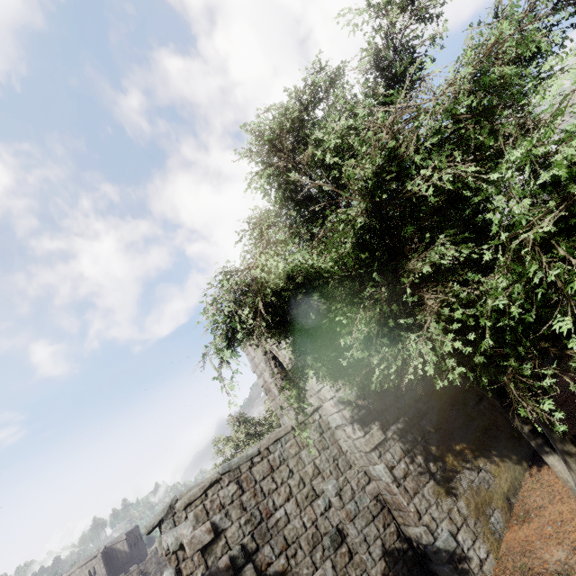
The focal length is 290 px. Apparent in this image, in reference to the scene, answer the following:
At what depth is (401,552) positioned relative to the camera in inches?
310

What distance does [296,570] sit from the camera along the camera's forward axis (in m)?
7.35

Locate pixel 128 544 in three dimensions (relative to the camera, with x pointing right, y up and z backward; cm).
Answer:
(-2049, -3296, -3694)

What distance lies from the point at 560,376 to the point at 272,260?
1420cm

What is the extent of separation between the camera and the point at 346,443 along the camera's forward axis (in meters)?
9.19

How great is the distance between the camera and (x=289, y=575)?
7.25 meters

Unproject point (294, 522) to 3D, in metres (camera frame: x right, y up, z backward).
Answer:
(0.18, -6.41, -7.88)

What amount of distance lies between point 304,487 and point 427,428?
4181 millimetres

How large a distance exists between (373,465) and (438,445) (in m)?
2.25

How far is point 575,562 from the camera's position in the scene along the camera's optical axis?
6176mm

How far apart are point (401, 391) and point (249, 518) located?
583 centimetres

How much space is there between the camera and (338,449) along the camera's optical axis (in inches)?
363

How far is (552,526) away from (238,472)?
811cm

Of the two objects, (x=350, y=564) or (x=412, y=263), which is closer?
(x=412, y=263)

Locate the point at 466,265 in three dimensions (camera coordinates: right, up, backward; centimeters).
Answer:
(298, 37, -480)

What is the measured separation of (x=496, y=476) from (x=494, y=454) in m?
0.65

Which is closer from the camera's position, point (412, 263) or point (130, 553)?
point (412, 263)

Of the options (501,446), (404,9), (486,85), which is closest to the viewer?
(486,85)

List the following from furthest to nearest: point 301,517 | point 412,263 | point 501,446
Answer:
point 501,446
point 301,517
point 412,263

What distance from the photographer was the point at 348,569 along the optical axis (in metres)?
7.59

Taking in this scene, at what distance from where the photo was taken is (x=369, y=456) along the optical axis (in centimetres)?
836

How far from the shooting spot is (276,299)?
523 centimetres
